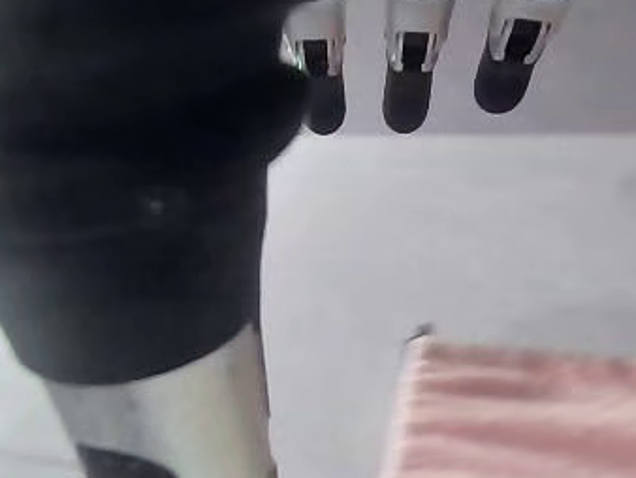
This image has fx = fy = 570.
Q: What is the depth value of the surface at (x=40, y=345)? Roughly is fine. Don't use digits.
A: Sixty millimetres
Q: What is the depth value of the surface at (x=222, y=366)? Roughly is fine. Don't use digits.
A: Sixty-six millimetres
Q: What is the depth value of the surface at (x=12, y=2)? Roughly is fine. Don't use digits.
A: Forty-three millimetres
Q: What is the depth value of the surface at (x=232, y=283)? Roughly is fine. Don't use digits.
A: Sixty-two millimetres
